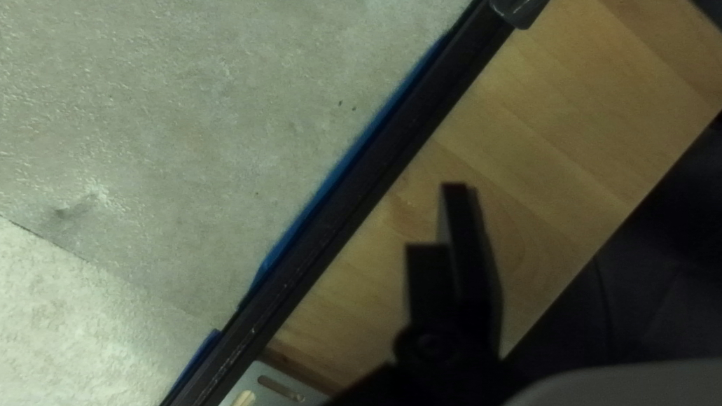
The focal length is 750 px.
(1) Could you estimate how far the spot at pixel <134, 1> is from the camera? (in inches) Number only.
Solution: 13.1
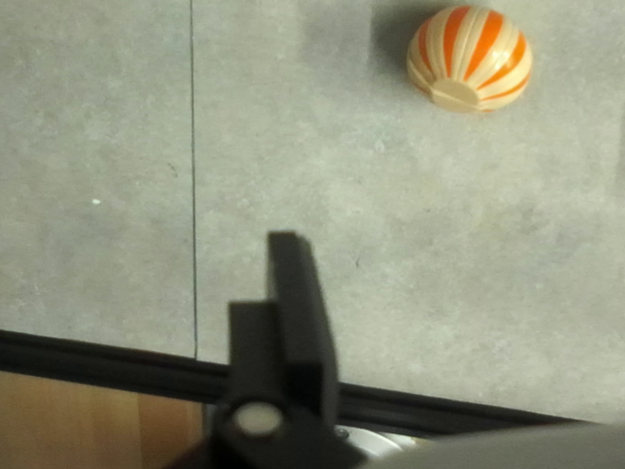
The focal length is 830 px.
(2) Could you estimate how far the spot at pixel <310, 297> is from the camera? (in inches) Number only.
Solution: 4.9
